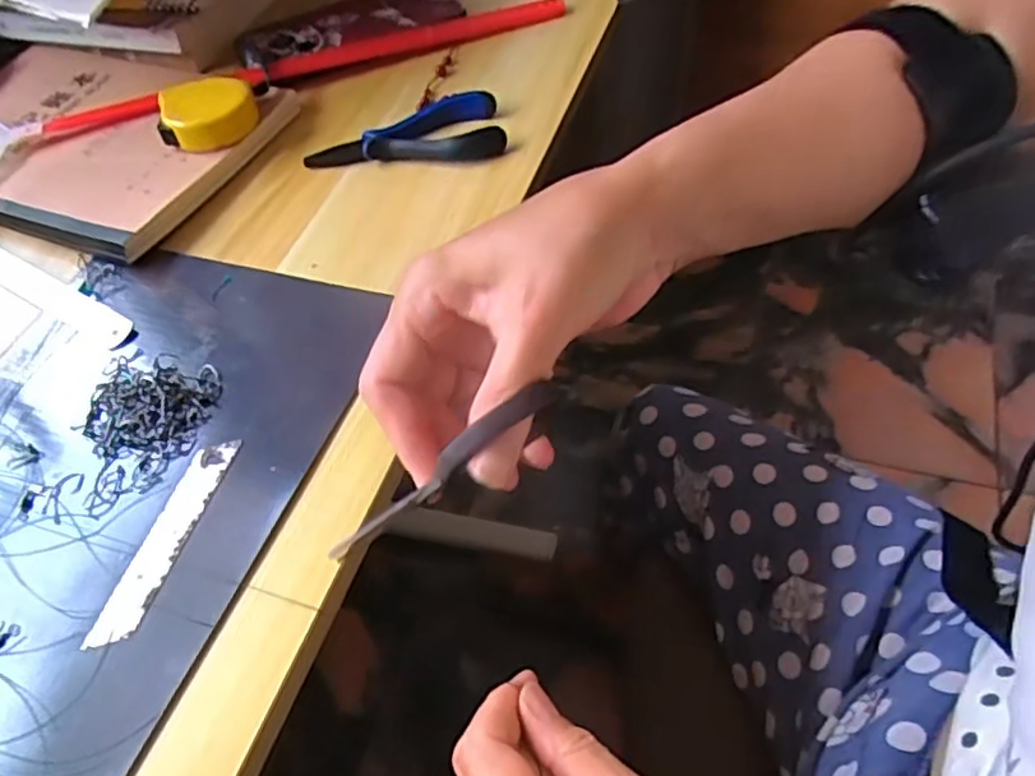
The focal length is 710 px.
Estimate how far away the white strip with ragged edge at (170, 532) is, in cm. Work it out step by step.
Edge pixels: (224, 443), (102, 647)
True size parallel to the image plane ≈ 10.1 cm
Size in the image = √((224 - 102)² + (647 - 443)²) = 238 px
Depth = focal length × true size / size in the image = 710 × 10.1 / 238 = 30.1 cm
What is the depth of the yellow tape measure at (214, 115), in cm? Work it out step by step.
Edge pixels: (159, 115), (259, 115)
True size parallel to the image plane ≈ 6.3 cm
Size in the image = 259 - 159 = 100 px
Depth = focal length × true size / size in the image = 710 × 6.3 / 100 = 44.7 cm
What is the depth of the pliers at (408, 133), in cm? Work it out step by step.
Edge pixels: (303, 159), (506, 150)
True size parallel to the image plane ≈ 12.5 cm
Size in the image = √((506 - 303)² + (159 - 150)²) = 203 px
Depth = focal length × true size / size in the image = 710 × 12.5 / 203 = 43.7 cm
